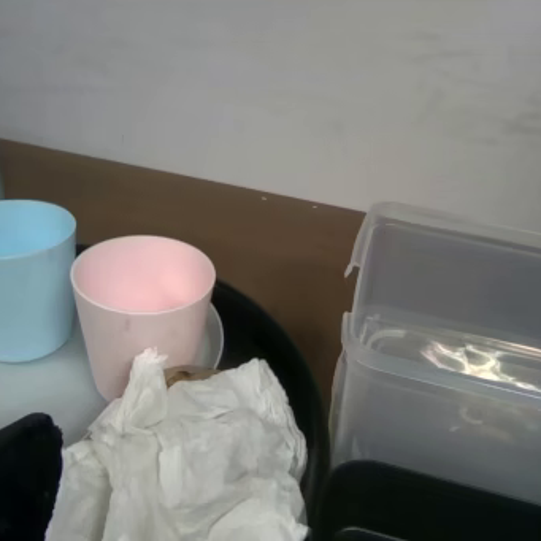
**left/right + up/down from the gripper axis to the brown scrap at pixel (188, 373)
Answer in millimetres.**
In gripper coordinates, pointing the fingers straight at the brown scrap at pixel (188, 373) calls for a shift of 64 mm to the left and 102 mm down.

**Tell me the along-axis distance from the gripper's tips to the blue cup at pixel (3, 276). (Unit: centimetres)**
Still 18.7 cm.

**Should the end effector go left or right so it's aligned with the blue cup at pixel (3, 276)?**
Left, as far as I can tell.

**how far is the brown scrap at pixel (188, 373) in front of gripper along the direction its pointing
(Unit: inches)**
Around 6.0 in to go.

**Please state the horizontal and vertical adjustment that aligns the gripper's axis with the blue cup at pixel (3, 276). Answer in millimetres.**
The in-plane displacement from the gripper axis to the blue cup at pixel (3, 276) amounts to 173 mm to the left and 62 mm down.

